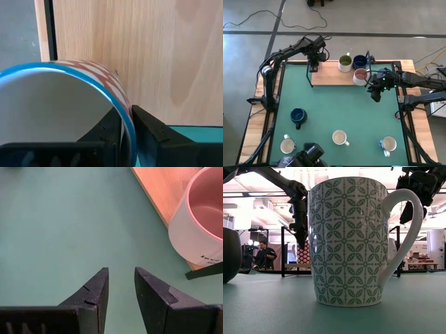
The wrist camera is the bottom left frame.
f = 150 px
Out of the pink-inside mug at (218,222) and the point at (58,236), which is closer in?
pink-inside mug at (218,222)
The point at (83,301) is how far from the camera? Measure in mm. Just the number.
60
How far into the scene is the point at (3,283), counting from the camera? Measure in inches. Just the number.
12.5
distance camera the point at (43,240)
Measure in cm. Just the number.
33.1
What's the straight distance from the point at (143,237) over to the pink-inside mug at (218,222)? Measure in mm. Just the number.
122
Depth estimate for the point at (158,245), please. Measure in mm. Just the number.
286
